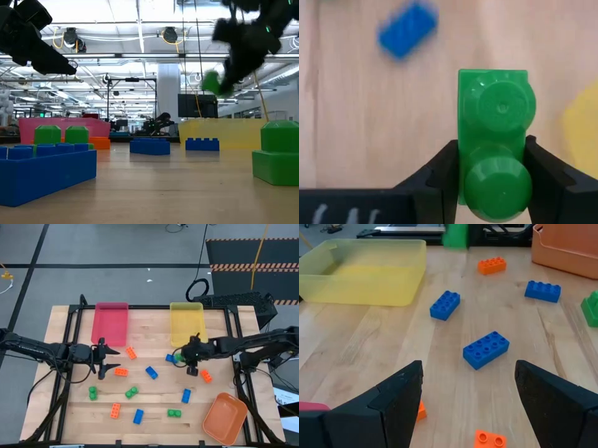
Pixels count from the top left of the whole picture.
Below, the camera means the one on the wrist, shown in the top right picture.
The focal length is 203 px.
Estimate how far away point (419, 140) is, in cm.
20.1
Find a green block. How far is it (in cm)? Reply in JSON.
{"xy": [493, 124], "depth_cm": 7.8}
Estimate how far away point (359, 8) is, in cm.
23.8
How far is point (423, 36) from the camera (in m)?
0.223
